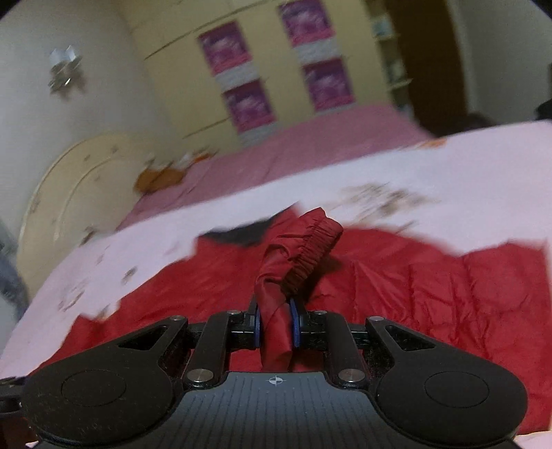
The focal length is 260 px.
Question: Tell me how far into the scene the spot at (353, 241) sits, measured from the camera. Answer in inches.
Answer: 12.2in.

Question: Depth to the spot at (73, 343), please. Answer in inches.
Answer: 11.5in.

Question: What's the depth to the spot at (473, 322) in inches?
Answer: 6.6in.

